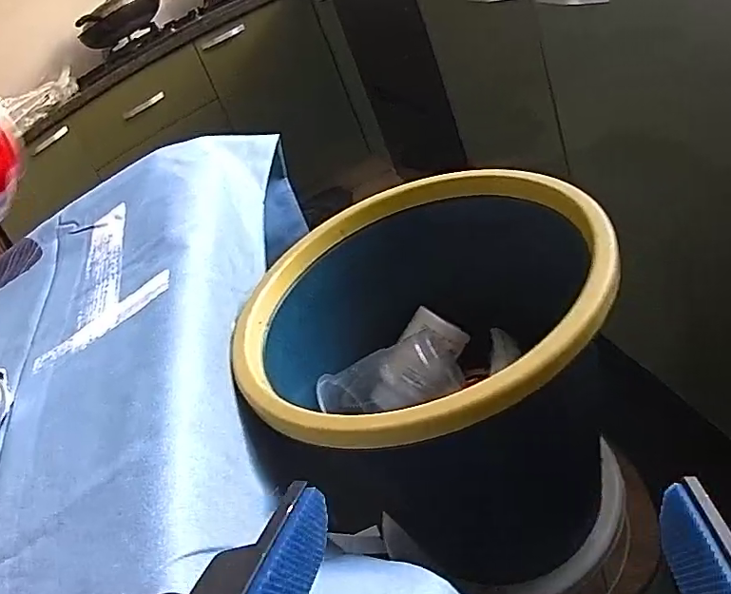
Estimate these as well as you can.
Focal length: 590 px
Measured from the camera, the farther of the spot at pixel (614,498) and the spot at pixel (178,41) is the spot at pixel (178,41).
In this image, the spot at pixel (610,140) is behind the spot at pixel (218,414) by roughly 15.7 in.
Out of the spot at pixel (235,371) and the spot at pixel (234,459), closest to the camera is the spot at pixel (234,459).
